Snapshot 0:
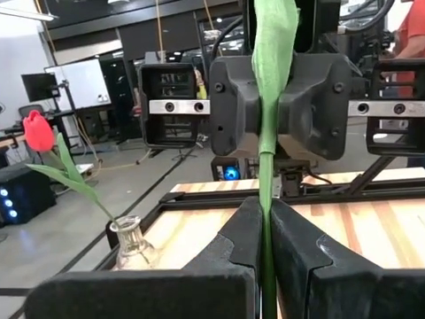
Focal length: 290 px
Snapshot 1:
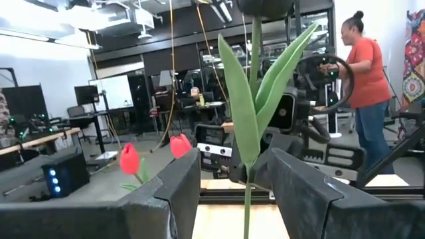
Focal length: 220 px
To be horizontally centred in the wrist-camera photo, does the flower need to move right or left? right
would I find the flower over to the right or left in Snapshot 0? left
